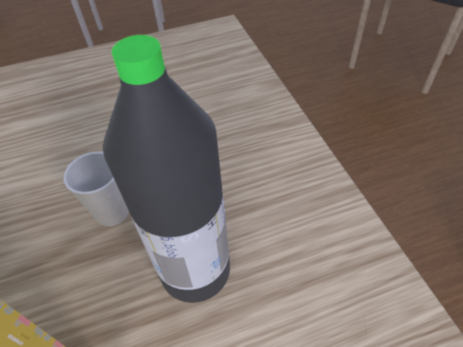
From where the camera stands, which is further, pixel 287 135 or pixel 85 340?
pixel 287 135

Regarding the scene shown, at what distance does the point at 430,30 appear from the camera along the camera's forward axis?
219.3 cm

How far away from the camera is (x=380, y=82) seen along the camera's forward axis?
192.6 cm

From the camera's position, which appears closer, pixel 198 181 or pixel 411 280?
pixel 198 181

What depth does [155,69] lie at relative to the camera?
0.236 meters

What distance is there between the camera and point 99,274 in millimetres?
478

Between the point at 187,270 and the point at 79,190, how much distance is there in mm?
202

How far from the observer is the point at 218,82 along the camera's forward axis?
708 mm

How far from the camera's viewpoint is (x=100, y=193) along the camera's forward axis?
1.486 ft

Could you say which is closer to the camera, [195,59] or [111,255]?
[111,255]

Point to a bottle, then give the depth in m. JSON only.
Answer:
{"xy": [168, 173], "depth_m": 0.268}

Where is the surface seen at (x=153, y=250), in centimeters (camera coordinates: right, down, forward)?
(-7.4, 7.3, 36.3)

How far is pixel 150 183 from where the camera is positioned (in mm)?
270

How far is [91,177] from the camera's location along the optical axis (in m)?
0.507

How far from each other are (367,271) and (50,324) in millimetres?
378

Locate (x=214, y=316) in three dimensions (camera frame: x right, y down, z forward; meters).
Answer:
(-0.019, 0.164, 0.439)

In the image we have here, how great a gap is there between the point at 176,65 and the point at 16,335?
1.949 ft

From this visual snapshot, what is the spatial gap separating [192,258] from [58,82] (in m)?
0.531
